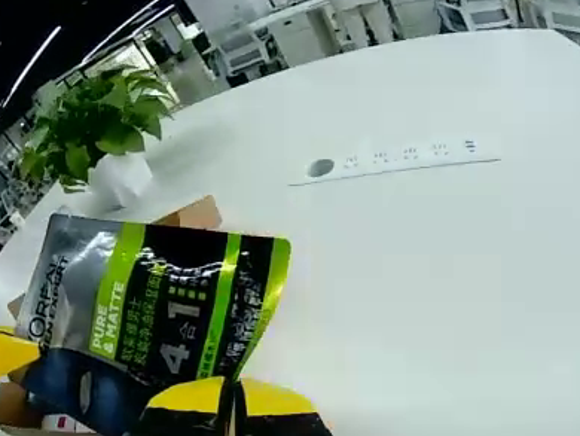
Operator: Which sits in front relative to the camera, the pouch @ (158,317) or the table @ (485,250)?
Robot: pouch
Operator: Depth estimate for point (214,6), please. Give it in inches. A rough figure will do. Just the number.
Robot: 175
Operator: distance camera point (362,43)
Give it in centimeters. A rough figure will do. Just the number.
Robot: 239
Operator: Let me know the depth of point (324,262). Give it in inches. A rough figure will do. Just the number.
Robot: 13
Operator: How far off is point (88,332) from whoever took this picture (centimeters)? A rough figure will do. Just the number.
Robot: 13
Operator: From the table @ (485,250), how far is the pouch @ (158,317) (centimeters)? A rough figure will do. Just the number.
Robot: 27
